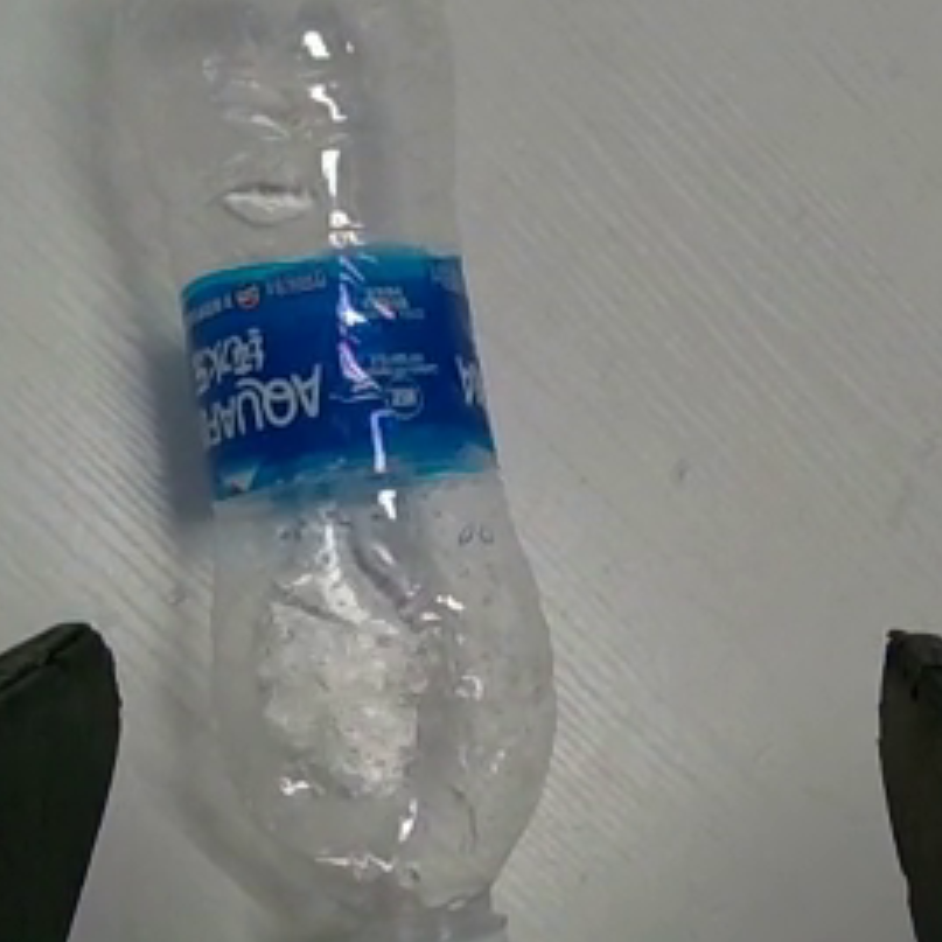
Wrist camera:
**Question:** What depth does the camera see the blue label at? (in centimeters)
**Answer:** 24.9 cm, roughly.

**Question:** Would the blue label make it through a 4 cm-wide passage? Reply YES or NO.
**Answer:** NO

